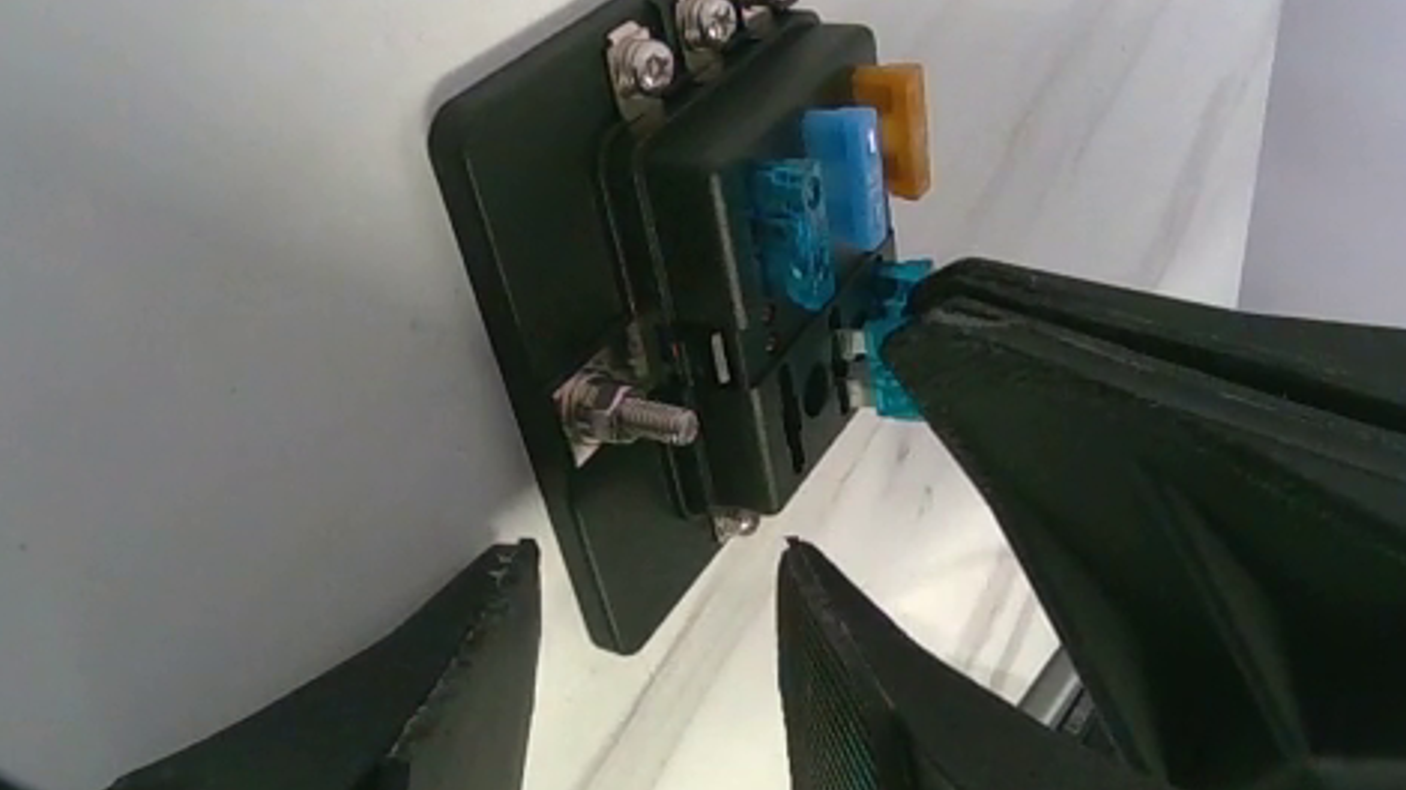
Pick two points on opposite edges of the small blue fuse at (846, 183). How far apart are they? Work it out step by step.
Real size ≈ 1.8 cm
Edge pixels: (838, 110), (853, 247)
Size in pixels = √((853 - 838)² + (247 - 110)²) = 138 px
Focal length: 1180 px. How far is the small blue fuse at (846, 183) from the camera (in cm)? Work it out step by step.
Distance = focal length · real size / size in pixels = 1180 · 1.8 / 138 = 15.4 cm
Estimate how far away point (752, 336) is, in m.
0.151
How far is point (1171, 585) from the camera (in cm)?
15.2
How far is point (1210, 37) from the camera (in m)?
0.420
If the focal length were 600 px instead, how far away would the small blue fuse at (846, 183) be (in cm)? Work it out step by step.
Distance = focal length · real size / size in pixels = 600 · 1.8 / 138 = 7.8 cm
